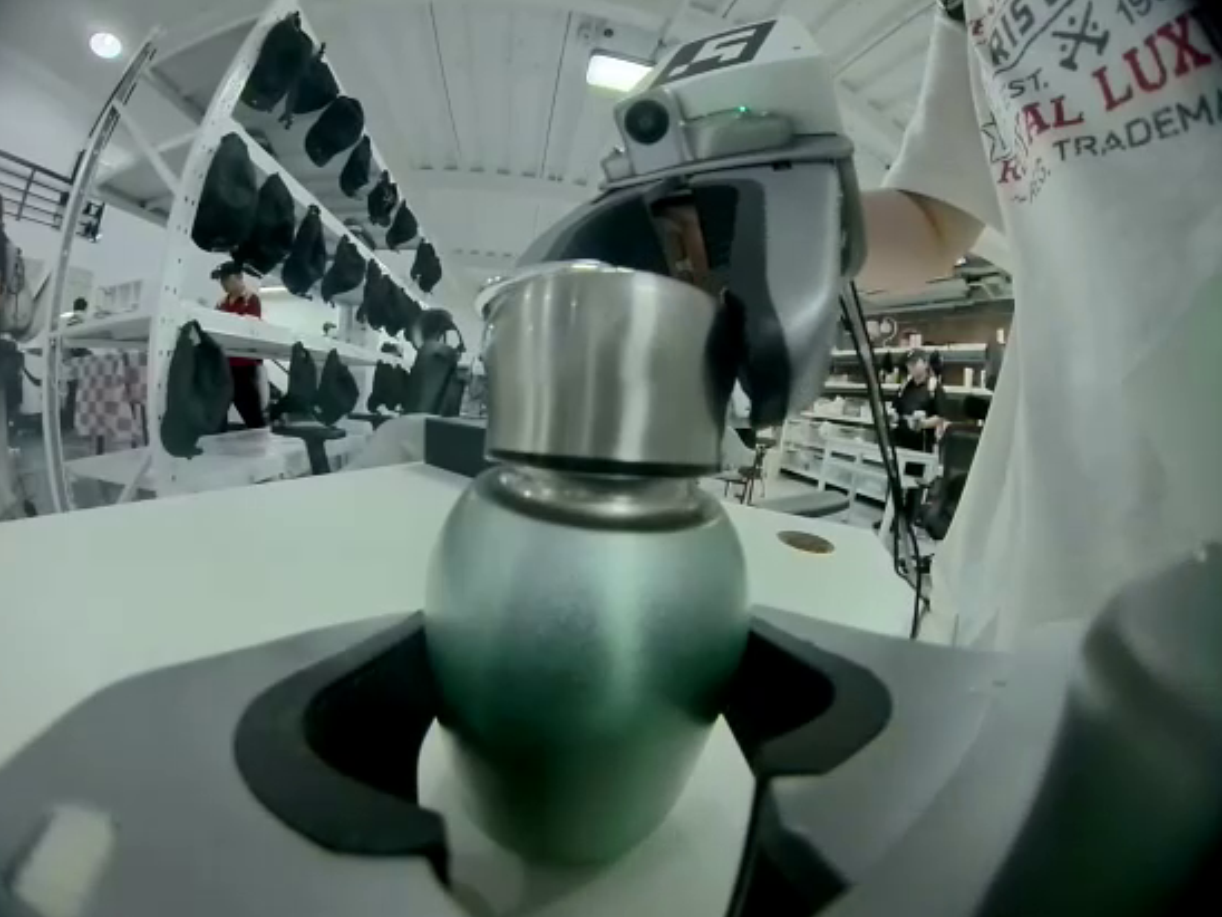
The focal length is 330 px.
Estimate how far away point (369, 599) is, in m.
0.174
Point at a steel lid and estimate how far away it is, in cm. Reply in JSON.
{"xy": [605, 367], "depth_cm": 6.9}
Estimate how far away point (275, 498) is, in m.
0.288
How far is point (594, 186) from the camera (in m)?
2.739
